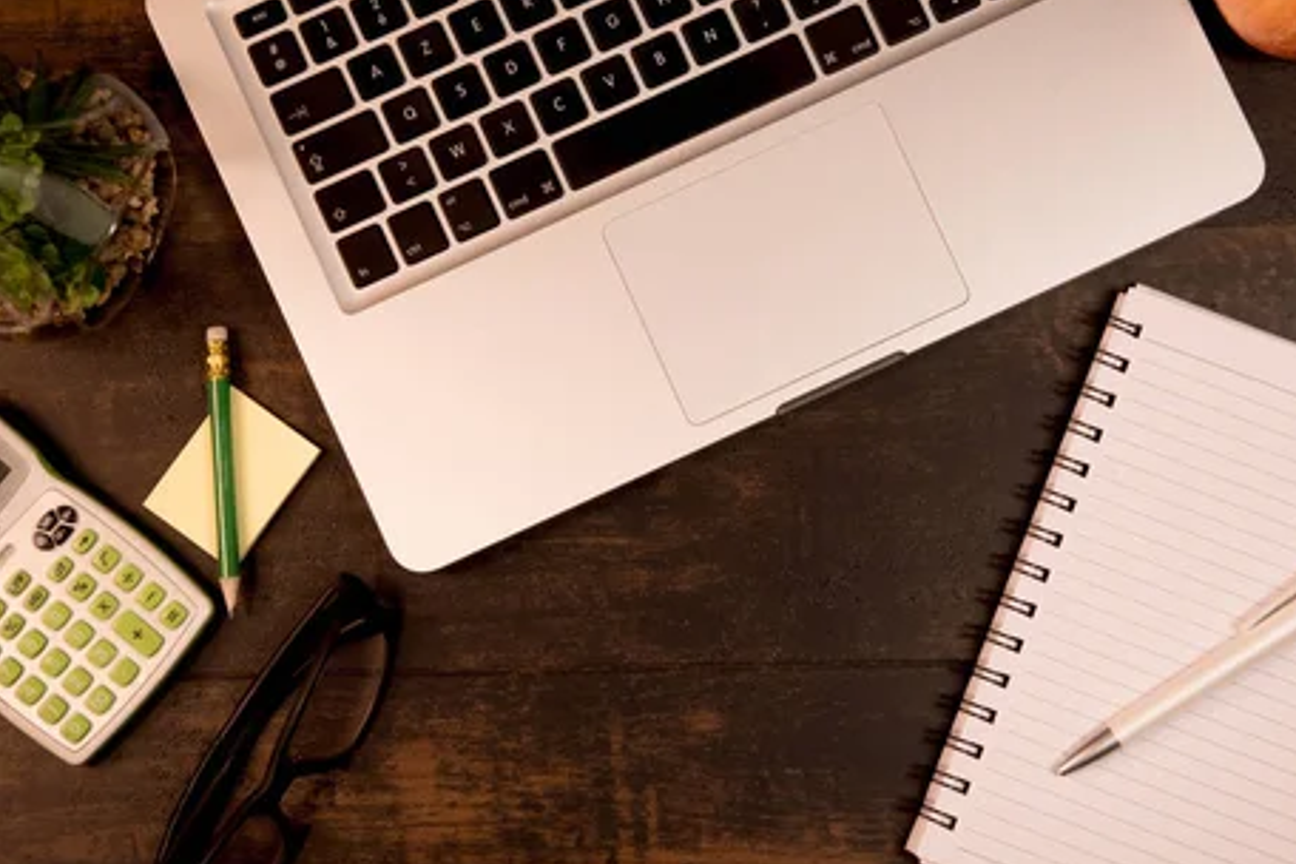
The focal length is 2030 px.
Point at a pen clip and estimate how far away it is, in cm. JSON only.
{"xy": [1294, 595], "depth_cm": 66.4}
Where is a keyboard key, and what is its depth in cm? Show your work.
Location: (683, 112)
Edge pixels: (561, 166), (805, 55)
Apparent size = sqrt((805 - 561)^2 + (166 - 55)^2) = 268 px
Actual size: about 8.6 cm
Depth = focal length * actual size / apparent size = 2030 * 8.6 / 268 = 65.1 cm
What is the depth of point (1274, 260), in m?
0.681
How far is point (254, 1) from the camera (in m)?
0.651
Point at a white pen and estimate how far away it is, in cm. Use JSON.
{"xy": [1251, 640], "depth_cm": 65.9}
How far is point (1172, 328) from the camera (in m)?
0.674
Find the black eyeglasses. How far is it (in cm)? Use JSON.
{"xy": [251, 817], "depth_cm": 67.1}
